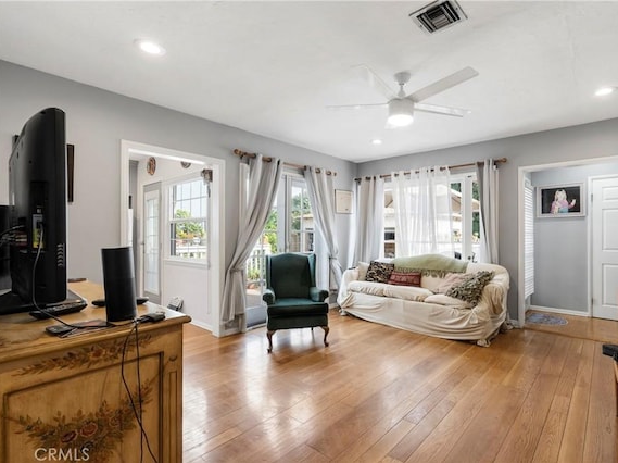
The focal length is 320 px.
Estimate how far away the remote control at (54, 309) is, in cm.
125.3
